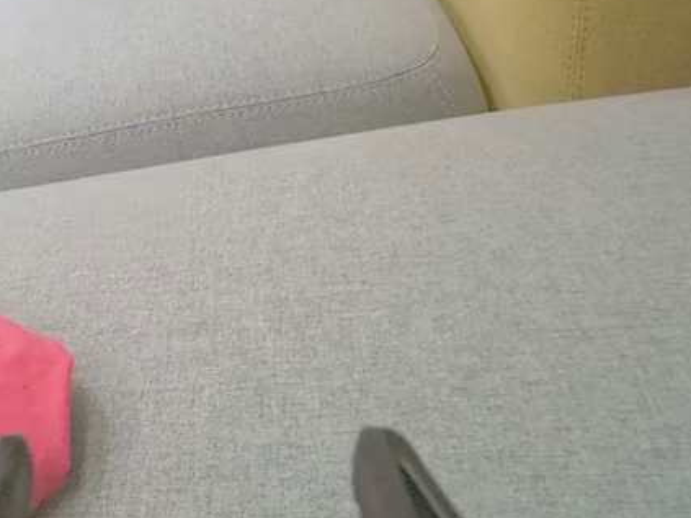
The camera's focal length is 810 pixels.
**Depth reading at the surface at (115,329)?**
The depth is 29 cm.

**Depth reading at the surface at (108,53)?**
The depth is 65 cm.

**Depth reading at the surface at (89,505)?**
The depth is 22 cm.

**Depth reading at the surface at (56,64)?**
The depth is 65 cm.

